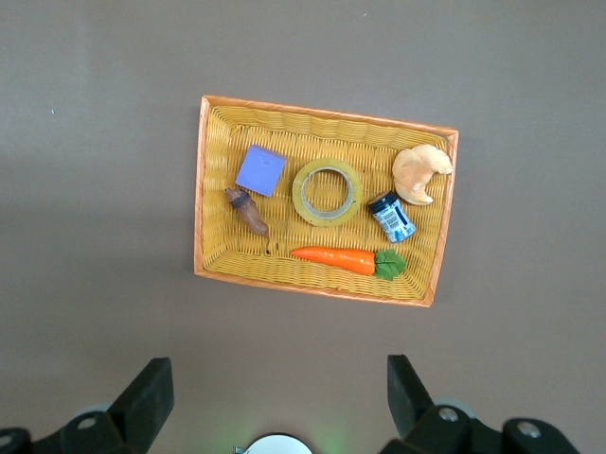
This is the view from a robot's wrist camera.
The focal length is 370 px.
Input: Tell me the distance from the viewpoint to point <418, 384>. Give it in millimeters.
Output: I'd say 124 millimeters.
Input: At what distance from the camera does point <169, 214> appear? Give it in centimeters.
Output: Looks like 64.2 centimeters.
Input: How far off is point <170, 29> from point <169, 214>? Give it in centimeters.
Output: I'd say 30.4 centimeters.
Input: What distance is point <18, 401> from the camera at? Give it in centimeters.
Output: Its depth is about 70.9 centimeters.
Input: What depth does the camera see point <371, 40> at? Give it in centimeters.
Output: Estimated at 58.6 centimeters.
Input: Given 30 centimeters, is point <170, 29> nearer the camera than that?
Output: No.
